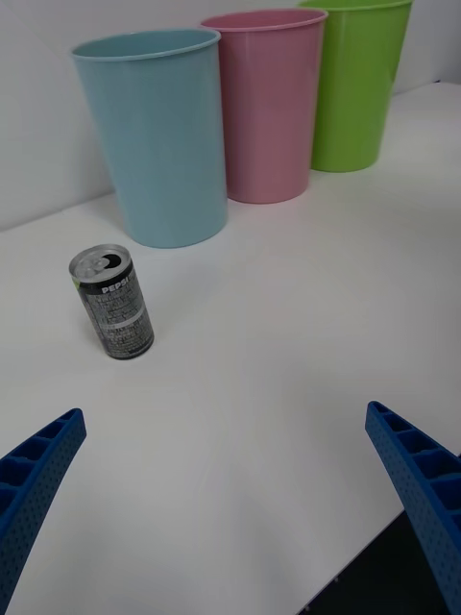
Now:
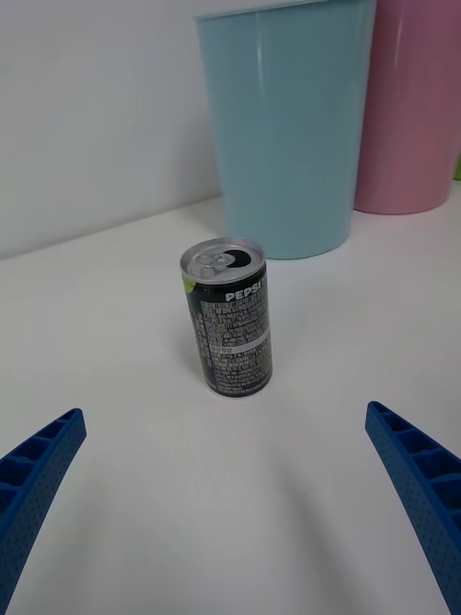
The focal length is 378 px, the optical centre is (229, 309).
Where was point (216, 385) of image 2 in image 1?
[110, 352]
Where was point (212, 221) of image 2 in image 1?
[114, 213]
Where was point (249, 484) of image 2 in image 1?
[131, 416]
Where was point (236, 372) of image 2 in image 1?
[122, 341]
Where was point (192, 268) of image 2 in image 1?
[78, 271]
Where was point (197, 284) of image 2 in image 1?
[81, 283]
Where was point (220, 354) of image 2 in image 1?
[107, 329]
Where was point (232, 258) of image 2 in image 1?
[108, 261]
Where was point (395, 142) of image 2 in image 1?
[254, 147]
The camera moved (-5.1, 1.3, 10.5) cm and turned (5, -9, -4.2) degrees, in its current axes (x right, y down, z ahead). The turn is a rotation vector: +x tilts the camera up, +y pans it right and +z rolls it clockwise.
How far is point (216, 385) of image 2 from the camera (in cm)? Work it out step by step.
Same point in image 1: (110, 352)
Lens distortion: small
Without the rotation = (110, 352) rotated by (-5, 9, 4.2) degrees = (168, 377)
Disparity in x = 168 - 216 = -48 px
Pixels from centre = 168 - 229 = -61 px
Depth = (focal length * move right - pixels from centre * move ahead) / disparity = (378 * (-5.1) - (-61) * 10.5) / (-48) = (-1927.8 - (-640.5)) / (-48) = -1287.3 / (-48) = 26.8 cm
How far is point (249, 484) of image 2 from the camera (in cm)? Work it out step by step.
Same point in image 1: (131, 416)
Lens distortion: small
Without the rotation = (131, 416) rotated by (-5, 9, 4.2) degrees = (182, 443)
Disparity in x = 182 - 249 = -67 px
Pixels from centre = 182 - 229 = -47 px
Depth = (focal length * move right - pixels from centre * move ahead) / disparity = (378 * (-5.1) - (-47) * 10.5) / (-67) = (-1927.8 - (-493.5)) / (-67) = -1434.3 / (-67) = 21.4 cm
